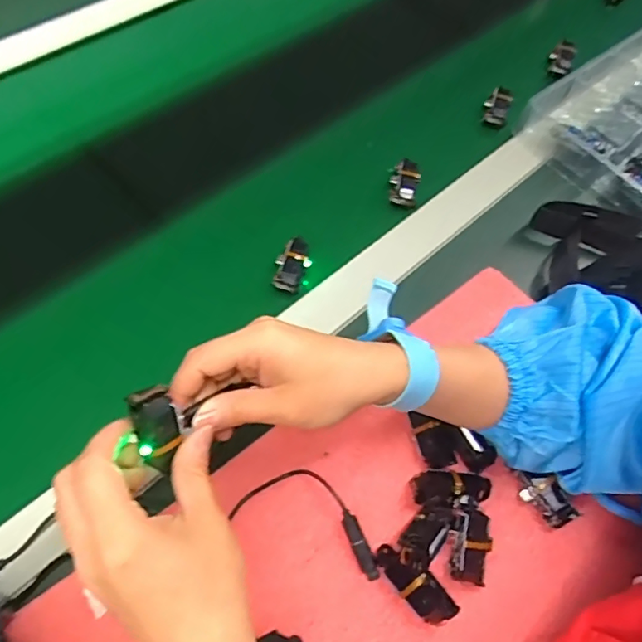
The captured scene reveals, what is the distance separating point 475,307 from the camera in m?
0.461

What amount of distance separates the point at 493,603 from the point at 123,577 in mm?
245

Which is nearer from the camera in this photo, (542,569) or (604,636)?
(604,636)

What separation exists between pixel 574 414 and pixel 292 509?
0.623 ft

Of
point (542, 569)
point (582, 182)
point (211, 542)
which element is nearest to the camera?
point (211, 542)

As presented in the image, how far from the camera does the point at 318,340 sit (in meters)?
0.303

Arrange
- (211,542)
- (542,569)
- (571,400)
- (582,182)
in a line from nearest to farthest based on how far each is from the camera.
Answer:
(211,542) < (571,400) < (542,569) < (582,182)

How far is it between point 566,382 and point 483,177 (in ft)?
0.989

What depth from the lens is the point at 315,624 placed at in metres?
0.329

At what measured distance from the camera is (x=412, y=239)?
494 mm

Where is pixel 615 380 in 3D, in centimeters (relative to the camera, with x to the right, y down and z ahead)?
(17.5, 3.5, 31.8)

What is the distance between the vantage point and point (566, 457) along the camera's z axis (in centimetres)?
33.9

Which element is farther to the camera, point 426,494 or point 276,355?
point 426,494

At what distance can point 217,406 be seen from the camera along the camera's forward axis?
0.941 feet

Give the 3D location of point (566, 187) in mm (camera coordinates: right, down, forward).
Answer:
(256, -139, 558)

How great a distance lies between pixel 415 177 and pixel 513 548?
1.109ft

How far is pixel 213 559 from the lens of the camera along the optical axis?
9.53 inches

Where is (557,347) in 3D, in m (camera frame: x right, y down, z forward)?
(0.146, 0.017, 0.331)

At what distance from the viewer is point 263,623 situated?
323 mm

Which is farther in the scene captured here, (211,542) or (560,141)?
(560,141)

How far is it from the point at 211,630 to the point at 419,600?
152 mm

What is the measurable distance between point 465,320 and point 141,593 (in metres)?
0.324

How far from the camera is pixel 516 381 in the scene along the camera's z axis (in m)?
0.334
